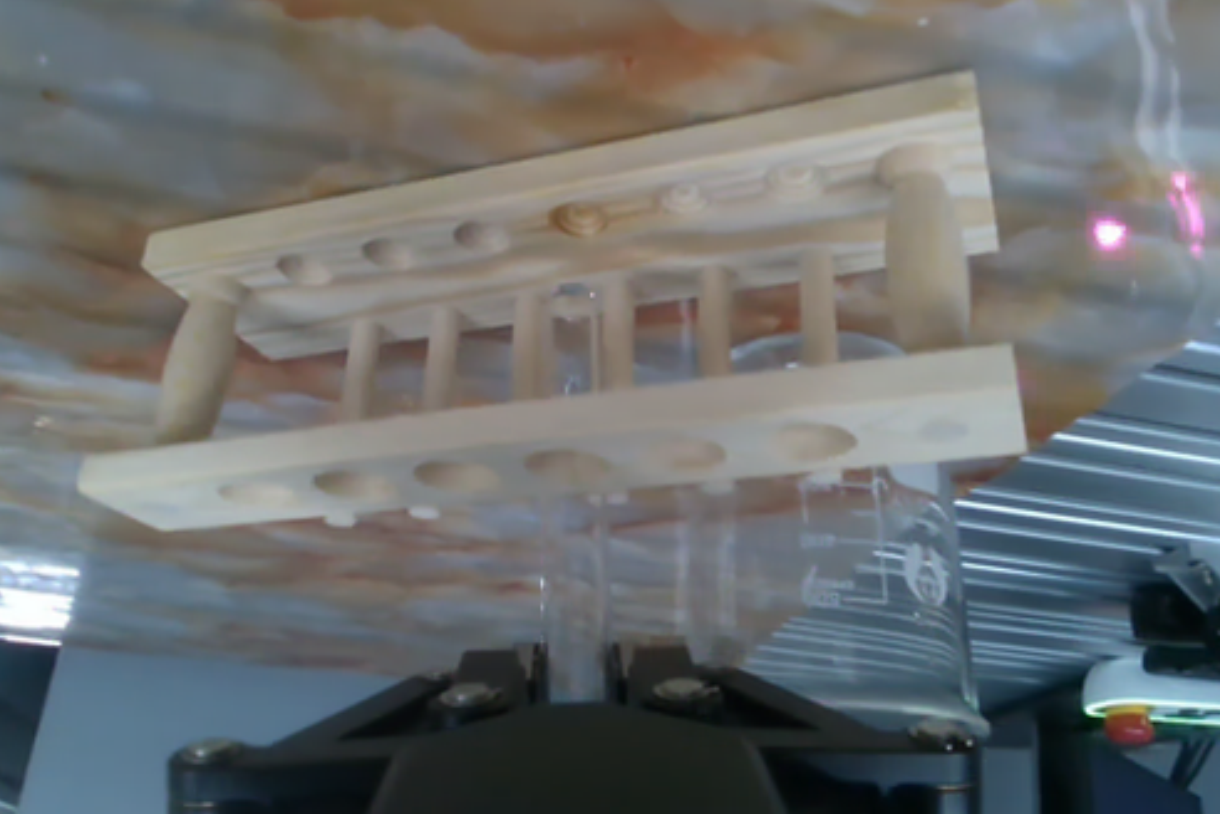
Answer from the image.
Prompt: Give the true size of the pale wooden test tube rack along its longest axis. Give it in cm. No need to be exact. Just the number.
Response: 22

Prompt: How far away from the viewer does the pale wooden test tube rack sit? Give it in cm. No need to be exact. Just the number.
Response: 28

